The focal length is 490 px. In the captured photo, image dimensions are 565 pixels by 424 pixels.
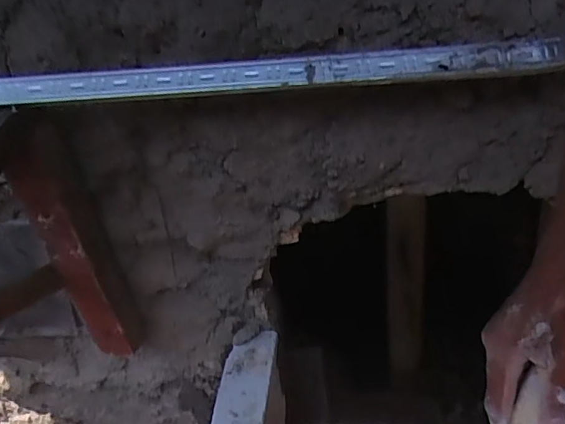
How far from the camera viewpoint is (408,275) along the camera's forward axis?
2.878 m

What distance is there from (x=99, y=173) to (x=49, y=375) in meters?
0.493

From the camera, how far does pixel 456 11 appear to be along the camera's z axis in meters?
0.540

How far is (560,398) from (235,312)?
58.5cm

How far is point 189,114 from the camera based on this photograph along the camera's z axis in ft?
2.163

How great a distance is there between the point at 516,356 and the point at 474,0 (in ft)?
1.268

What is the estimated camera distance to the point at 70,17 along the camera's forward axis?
23.29 inches

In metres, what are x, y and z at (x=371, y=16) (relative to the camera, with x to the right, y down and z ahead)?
(0.103, -0.226, 0.564)

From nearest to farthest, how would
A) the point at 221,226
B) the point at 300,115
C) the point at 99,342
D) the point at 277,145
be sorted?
1. the point at 300,115
2. the point at 277,145
3. the point at 221,226
4. the point at 99,342

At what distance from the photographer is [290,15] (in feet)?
1.863

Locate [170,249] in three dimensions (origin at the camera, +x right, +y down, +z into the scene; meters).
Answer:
(-0.172, 0.057, 0.774)

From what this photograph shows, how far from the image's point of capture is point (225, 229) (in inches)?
29.31

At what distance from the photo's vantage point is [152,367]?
3.016 ft

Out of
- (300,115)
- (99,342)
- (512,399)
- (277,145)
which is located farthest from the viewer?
(99,342)

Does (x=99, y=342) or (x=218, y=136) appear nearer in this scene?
(x=218, y=136)

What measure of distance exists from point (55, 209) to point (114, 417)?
57.0cm

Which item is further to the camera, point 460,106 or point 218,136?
point 218,136

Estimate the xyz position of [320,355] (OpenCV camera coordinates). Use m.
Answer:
(0.221, 0.828, 2.849)

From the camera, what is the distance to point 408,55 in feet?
1.685

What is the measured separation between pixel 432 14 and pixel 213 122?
0.303 metres

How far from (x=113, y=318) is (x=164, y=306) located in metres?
0.085

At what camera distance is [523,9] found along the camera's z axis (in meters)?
0.542
